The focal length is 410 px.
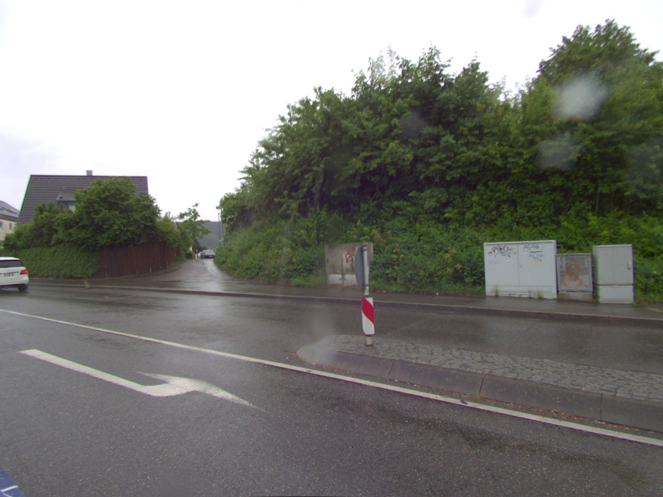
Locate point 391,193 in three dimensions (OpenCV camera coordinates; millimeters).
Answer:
(2427, -2175, 16965)

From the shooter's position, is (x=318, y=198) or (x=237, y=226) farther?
(x=237, y=226)

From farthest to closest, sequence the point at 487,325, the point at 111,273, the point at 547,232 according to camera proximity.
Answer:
the point at 111,273 > the point at 547,232 > the point at 487,325

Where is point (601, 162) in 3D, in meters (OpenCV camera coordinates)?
(8.66, -2.69, 13.94)

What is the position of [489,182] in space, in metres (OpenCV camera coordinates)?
(5.81, -2.35, 15.68)

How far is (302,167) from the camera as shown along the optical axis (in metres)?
17.3

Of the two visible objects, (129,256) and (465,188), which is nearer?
(465,188)

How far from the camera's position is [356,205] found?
18.0m

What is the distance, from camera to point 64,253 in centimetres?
2249

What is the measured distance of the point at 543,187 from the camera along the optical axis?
48.3 ft

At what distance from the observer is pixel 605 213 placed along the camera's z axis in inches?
605

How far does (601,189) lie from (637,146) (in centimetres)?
148

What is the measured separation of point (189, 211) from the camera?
46.0 meters

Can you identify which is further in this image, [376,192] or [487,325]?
[376,192]

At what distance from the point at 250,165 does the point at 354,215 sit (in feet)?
33.7

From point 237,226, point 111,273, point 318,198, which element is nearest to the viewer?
point 318,198

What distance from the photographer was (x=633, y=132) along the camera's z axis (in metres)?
13.5

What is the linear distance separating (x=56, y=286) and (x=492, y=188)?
2019 centimetres

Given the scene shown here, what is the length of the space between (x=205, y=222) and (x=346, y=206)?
3169 centimetres

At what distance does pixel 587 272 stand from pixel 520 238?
335cm

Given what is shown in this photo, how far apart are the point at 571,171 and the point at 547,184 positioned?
2.54 ft

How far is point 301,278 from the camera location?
16175mm

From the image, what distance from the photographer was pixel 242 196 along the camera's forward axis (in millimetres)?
32513
